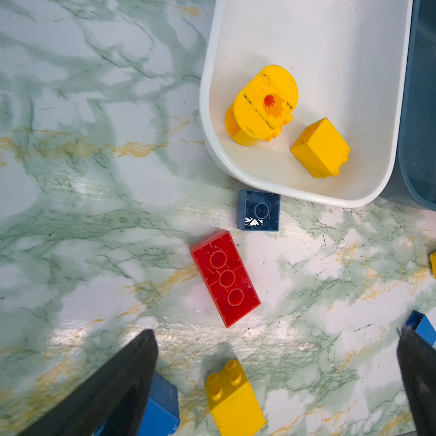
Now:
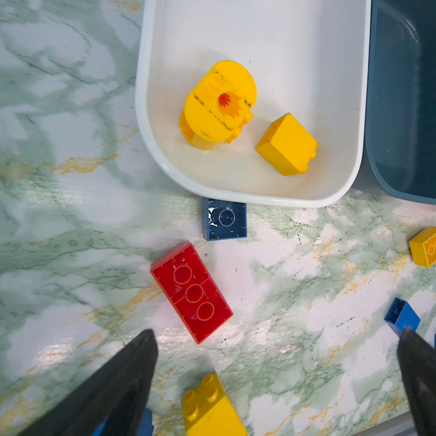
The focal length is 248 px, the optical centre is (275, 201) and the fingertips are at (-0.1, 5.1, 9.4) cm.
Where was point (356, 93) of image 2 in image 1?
[391, 104]
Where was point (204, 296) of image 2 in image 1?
[235, 282]
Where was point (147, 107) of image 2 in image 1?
[209, 99]
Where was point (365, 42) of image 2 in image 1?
[403, 55]
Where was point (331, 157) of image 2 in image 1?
[362, 163]
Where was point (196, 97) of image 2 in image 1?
[245, 96]
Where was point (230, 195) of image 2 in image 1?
[272, 186]
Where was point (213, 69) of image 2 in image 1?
[261, 72]
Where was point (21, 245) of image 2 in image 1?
[80, 217]
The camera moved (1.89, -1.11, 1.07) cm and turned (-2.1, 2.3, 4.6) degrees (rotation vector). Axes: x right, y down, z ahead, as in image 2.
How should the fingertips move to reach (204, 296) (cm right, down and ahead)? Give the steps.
In image 1: (235, 282)
Lens distortion: small
With the camera's turn undone = (235, 282) rotated by (2.1, -2.3, -4.6) degrees = (231, 276)
Disparity in x = 231 - 204 = 27 px
Pixels from centre = 231 - 275 = -44 px
Depth = (focal length * move right - pixels from centre * move ahead) / disparity = (248 * 1.89 - (-44) * 1.07) / 27 = (468.72 - (-47.08)) / 27 = 515.8 / 27 = 19.1 cm
Right of the camera ~ -5.5 cm
Down from the camera ~ 6.9 cm
From the fingertips = (right, down, depth) - fingertips = (-5.5, 6.9, 19.1) - (-0.1, 5.1, 9.4) = (-5.4, 1.8, 9.7) cm
Is that point where the fingertips would close? no
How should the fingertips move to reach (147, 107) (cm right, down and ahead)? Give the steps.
In image 1: (209, 99)
Lens distortion: small
With the camera's turn undone = (209, 99) rotated by (2.1, -2.3, -4.6) degrees = (188, 93)
Disparity in x = 188 - 147 = 41 px
Pixels from centre = 188 - 275 = -87 px
Depth = (focal length * move right - pixels from centre * move ahead) / disparity = (248 * 1.89 - (-87) * 1.07) / 41 = (468.72 - (-93.09)) / 41 = 561.81 / 41 = 13.7 cm
Right of the camera ~ -7.1 cm
Down from the camera ~ -4.8 cm
From the fingertips = (right, down, depth) - fingertips = (-7.1, -4.8, 13.7) - (-0.1, 5.1, 9.4) = (-7.0, -9.9, 4.3) cm
Is that point where the fingertips would close? no
